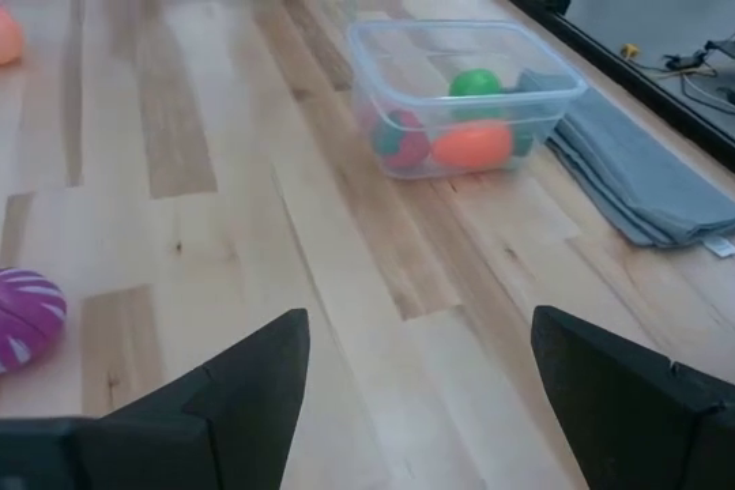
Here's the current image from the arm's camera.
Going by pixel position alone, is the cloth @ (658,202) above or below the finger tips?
Above.
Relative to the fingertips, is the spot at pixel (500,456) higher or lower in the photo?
Lower.
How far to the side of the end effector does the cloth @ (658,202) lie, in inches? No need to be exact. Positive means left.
-9
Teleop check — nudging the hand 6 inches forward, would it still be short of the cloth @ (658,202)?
Yes.
